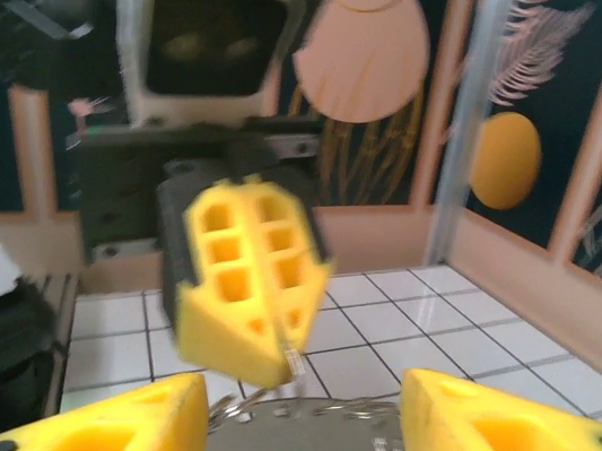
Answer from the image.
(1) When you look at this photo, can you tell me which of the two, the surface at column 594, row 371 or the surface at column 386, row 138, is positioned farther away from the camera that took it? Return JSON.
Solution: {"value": "surface at column 386, row 138"}
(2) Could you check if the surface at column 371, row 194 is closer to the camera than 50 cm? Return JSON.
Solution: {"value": false}
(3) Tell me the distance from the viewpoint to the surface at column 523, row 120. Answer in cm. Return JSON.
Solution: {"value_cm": 79.3}
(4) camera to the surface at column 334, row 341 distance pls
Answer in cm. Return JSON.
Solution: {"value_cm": 64.4}
